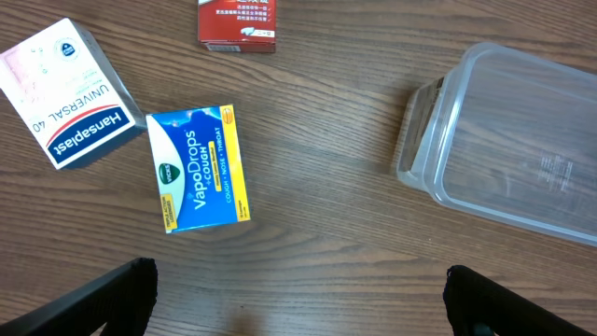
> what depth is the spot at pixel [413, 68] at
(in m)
0.329
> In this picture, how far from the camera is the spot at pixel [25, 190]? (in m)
0.294
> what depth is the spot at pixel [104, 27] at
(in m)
0.294
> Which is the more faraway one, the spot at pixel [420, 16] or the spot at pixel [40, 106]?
spot at pixel [420, 16]
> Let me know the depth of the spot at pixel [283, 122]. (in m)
0.317
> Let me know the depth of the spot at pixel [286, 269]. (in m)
0.325
